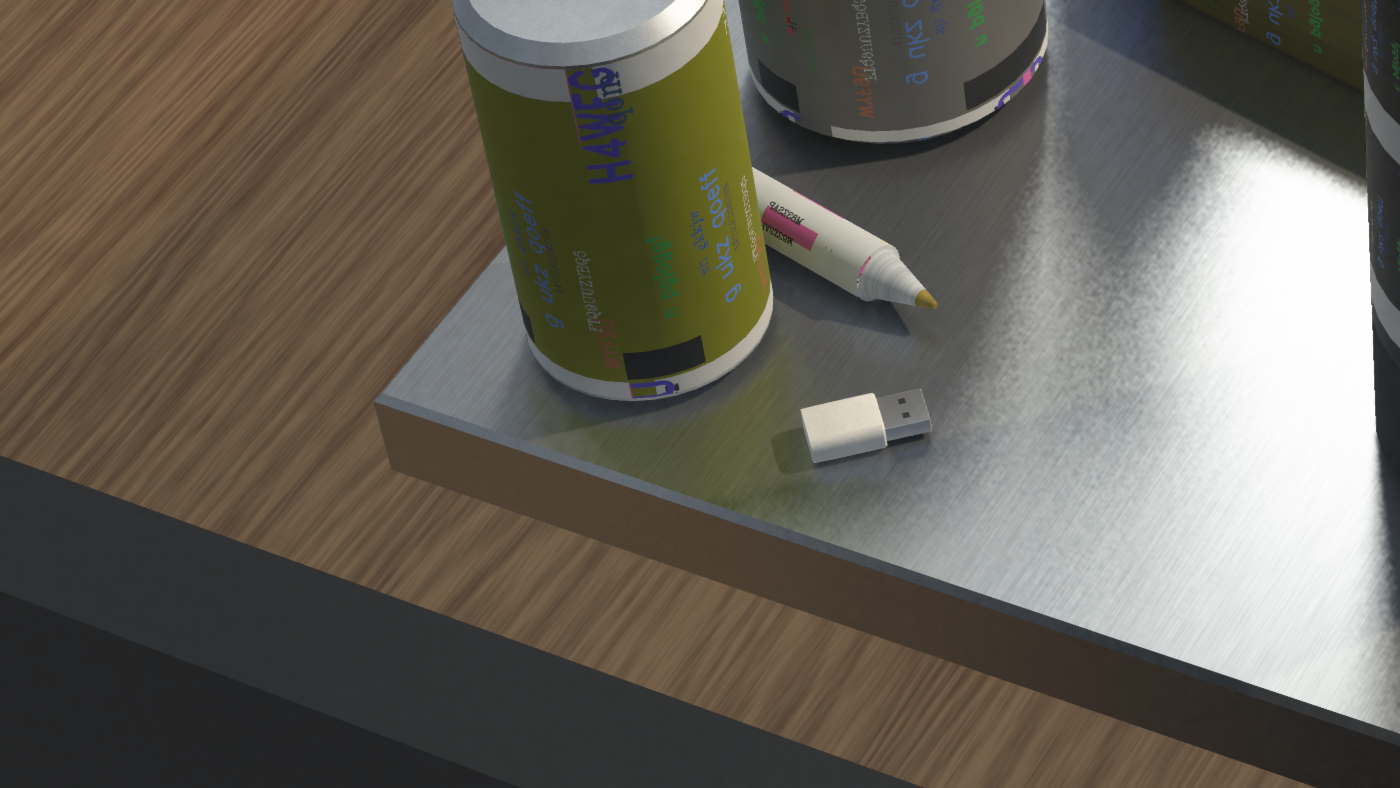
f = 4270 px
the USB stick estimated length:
32 mm
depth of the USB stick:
1082 mm
